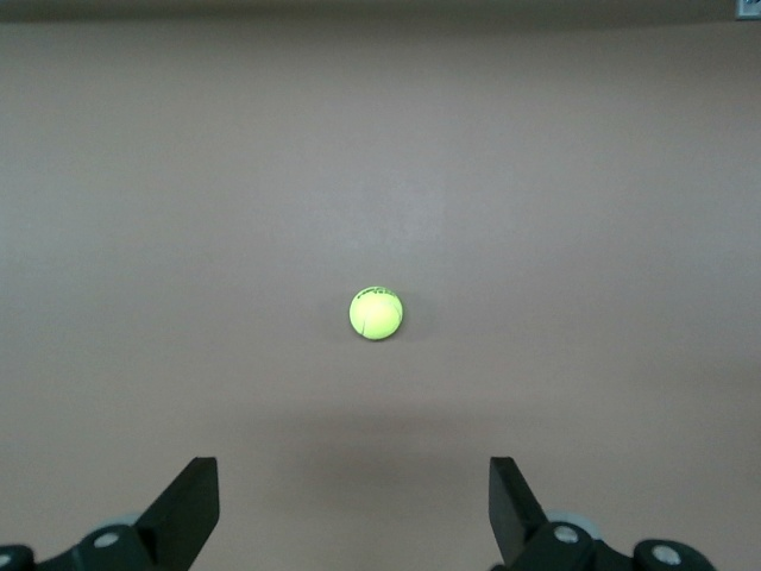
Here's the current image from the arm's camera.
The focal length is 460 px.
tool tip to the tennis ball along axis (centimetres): 40.0
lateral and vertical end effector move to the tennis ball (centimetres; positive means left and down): [0.0, -0.1]
